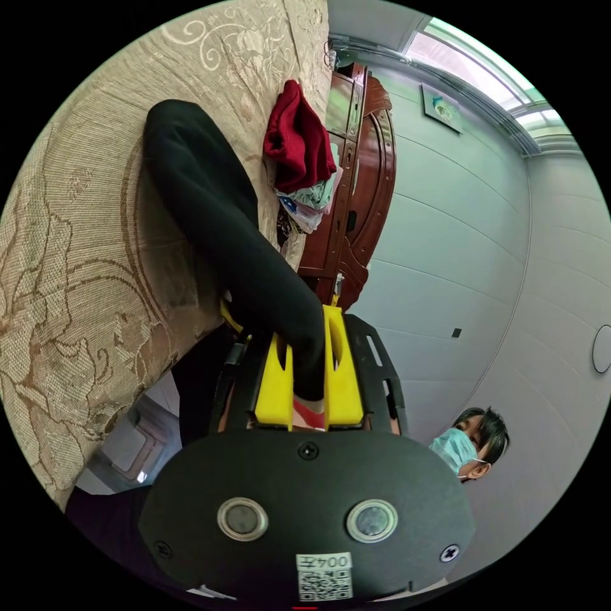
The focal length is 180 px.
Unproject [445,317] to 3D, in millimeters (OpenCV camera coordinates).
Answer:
(1378, 57, 1486)

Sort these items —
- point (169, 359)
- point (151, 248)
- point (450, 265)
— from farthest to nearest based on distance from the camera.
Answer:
point (450, 265)
point (169, 359)
point (151, 248)

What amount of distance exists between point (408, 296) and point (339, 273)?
69.4 centimetres

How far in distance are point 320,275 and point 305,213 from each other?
52.4cm

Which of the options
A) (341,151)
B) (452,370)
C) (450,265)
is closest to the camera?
(341,151)

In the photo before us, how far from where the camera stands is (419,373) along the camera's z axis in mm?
1739

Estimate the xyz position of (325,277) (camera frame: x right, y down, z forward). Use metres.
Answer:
(0.126, -0.239, 1.231)

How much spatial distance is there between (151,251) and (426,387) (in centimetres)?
254.0

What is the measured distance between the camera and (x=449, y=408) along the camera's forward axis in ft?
6.441

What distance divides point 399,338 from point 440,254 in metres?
0.872

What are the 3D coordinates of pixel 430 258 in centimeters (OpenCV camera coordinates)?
(108.2, -46.9, 132.0)

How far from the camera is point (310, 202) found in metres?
0.670

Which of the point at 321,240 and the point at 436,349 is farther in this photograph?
the point at 436,349

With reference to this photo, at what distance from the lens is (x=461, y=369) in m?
1.690

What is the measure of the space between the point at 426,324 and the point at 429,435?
2.321 meters

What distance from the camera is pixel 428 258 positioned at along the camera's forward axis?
4.346ft

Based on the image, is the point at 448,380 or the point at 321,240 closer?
the point at 321,240

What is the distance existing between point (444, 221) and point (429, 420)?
2.685 meters

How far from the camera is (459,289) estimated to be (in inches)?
54.04

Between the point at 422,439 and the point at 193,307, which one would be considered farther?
the point at 422,439

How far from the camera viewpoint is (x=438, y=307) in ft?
4.786

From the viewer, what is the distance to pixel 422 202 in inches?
45.85

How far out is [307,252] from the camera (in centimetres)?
112.9
